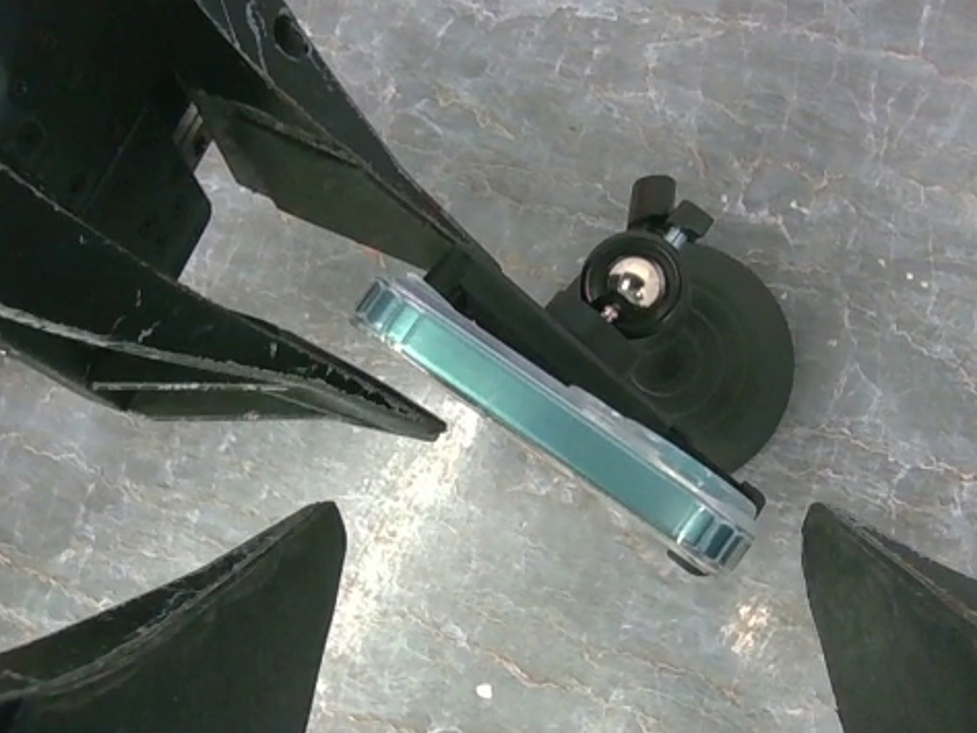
(1) Left or right of the gripper: the stand @ <738, 368>?
Solution: Going by the photo, right.
(2) Depth of the stand @ <738, 368> from the viewer? In mm, please.
Solution: Estimated at 354 millimetres.
